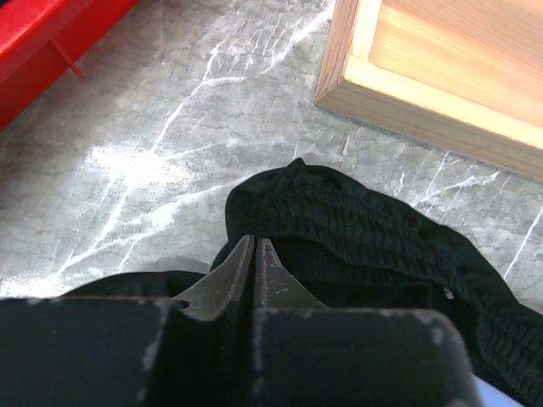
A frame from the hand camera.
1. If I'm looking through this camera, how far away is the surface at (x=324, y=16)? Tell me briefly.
Its depth is about 24.8 cm.
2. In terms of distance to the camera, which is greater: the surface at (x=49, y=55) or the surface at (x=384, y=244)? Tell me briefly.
The surface at (x=384, y=244) is more distant.
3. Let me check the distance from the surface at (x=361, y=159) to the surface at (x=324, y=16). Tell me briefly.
roughly 11.2 cm
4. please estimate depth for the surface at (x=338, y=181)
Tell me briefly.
23.7 cm from the camera.
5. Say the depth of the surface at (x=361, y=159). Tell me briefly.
It's 25.2 cm away.
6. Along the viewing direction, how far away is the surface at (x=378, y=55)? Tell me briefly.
Close to 25.2 cm.
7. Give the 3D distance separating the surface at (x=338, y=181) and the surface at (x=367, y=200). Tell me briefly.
Straight line: 2.6 cm.
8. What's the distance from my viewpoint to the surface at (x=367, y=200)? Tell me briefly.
It's 24.0 cm away.
